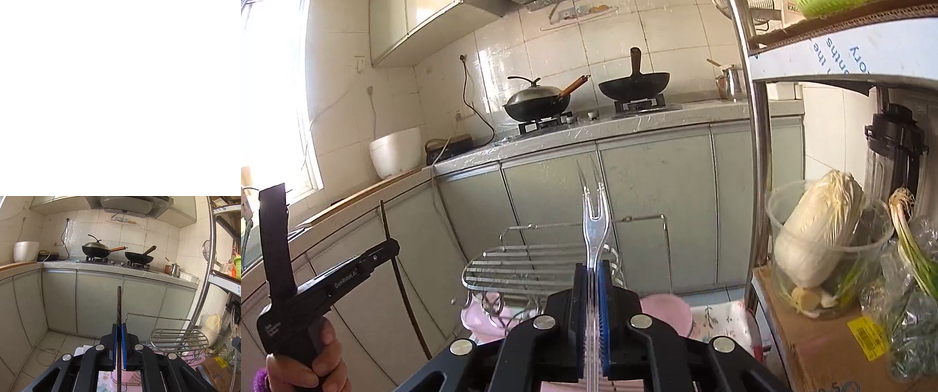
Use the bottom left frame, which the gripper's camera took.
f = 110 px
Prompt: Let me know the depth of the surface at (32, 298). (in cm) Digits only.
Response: 69.0

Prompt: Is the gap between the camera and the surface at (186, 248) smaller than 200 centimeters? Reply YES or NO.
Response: YES

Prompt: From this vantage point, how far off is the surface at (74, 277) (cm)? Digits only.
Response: 82.7

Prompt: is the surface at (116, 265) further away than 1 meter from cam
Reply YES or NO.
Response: NO

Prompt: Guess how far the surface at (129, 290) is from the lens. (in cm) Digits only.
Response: 88.8

